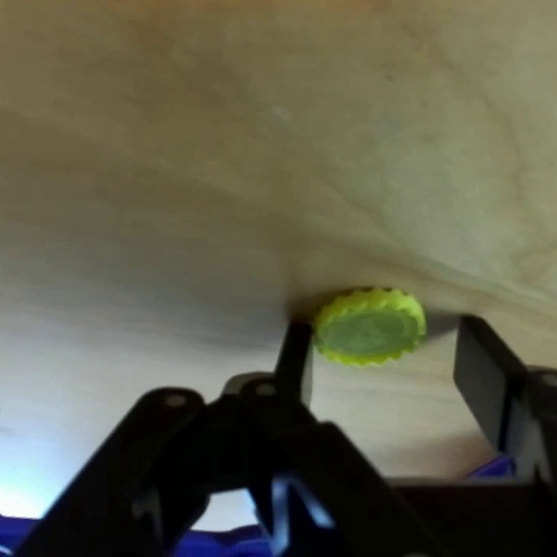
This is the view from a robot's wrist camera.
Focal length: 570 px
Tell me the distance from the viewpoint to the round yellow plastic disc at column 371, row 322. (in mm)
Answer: It's roughly 154 mm from the lens.
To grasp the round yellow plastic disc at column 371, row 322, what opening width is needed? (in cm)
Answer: 3.1 cm or so.
